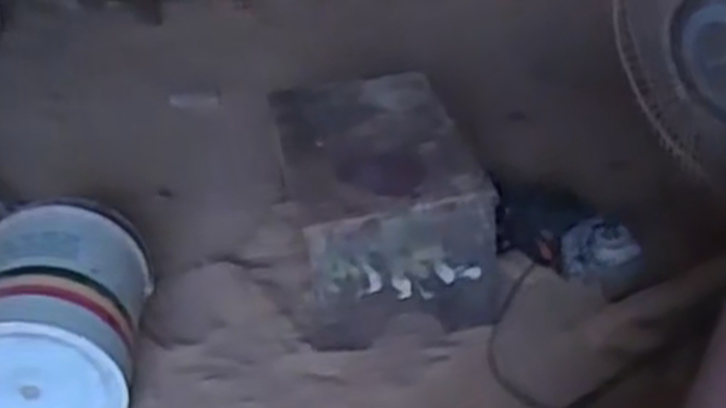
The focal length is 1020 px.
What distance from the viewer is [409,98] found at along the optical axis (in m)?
1.204

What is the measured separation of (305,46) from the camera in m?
1.679

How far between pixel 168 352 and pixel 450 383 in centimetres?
29.8

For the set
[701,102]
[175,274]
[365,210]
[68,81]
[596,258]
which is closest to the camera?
[701,102]

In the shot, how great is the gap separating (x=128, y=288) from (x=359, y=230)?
9.45 inches

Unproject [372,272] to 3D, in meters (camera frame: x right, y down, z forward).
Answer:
(0.008, 0.069, 1.049)

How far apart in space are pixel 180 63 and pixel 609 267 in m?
0.823

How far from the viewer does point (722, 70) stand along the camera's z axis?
0.756 metres

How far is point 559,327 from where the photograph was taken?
111.5cm

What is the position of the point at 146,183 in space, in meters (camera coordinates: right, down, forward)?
(-0.287, -0.027, 1.329)

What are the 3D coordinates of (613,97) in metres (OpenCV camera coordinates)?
(0.358, -0.156, 1.494)

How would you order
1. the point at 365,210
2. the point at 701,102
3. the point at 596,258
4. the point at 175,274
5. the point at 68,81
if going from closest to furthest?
the point at 701,102
the point at 365,210
the point at 596,258
the point at 175,274
the point at 68,81

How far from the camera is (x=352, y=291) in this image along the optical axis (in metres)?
1.051

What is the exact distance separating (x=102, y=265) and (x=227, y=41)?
0.765 m

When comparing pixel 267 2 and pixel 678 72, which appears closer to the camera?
pixel 678 72

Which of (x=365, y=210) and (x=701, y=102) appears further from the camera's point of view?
(x=365, y=210)

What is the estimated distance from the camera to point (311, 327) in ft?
3.620

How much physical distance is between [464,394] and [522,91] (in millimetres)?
586

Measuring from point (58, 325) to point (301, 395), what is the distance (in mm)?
266

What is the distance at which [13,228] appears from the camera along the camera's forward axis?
3.232 ft

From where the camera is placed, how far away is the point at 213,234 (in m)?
1.267

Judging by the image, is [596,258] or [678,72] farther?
[596,258]

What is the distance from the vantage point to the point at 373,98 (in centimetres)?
120.5
